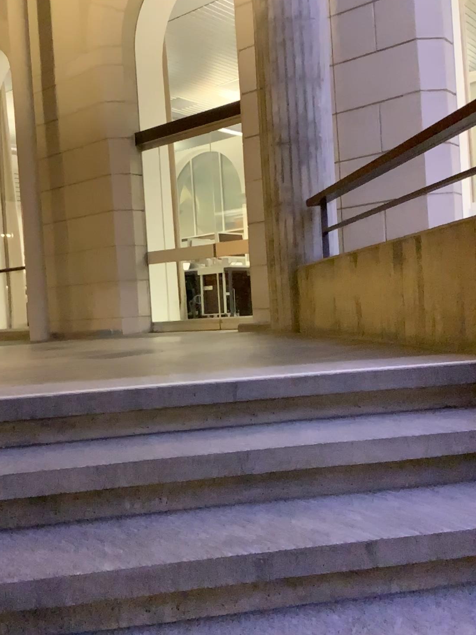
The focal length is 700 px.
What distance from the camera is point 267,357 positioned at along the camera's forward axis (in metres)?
2.73

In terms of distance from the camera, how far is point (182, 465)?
1.86 metres

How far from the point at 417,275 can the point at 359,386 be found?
0.98 meters

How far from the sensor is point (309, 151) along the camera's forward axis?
4965mm

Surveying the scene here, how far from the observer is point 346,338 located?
12.8ft

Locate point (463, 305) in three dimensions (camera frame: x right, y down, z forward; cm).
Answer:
(86, -5, 270)

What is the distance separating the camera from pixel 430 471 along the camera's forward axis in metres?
2.01

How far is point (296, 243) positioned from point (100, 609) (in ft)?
12.0

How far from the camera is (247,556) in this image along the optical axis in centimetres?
156

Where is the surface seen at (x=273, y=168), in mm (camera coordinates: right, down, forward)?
(255, -1062, 4959)

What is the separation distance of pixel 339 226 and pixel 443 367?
2.27 m

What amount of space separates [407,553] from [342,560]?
0.16 metres

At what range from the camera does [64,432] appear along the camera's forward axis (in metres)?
2.07

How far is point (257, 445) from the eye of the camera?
191 centimetres

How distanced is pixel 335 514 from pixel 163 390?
699 mm

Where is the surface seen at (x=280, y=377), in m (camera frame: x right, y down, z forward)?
(0.14, 0.19, 2.26)

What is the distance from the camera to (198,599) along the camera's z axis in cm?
157
